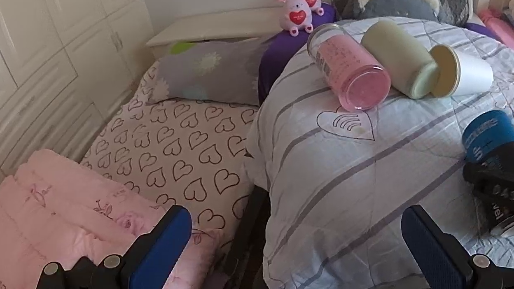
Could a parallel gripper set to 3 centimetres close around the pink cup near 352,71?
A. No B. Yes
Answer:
A. No
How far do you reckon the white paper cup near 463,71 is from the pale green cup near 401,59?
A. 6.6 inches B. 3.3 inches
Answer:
B. 3.3 inches
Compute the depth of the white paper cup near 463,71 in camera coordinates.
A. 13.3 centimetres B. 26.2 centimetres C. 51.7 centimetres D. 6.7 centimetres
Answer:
B. 26.2 centimetres
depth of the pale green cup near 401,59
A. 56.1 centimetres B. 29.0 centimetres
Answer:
B. 29.0 centimetres
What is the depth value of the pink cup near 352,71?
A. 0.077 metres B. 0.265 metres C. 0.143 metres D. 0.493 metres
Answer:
B. 0.265 metres
